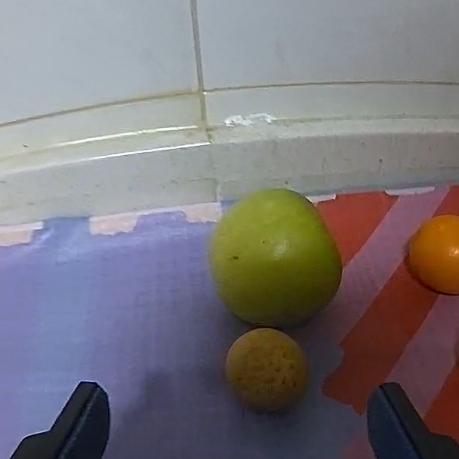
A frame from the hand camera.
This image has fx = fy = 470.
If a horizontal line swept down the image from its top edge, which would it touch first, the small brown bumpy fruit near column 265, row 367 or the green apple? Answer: The green apple.
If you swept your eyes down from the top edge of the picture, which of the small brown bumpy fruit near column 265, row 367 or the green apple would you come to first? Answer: The green apple.
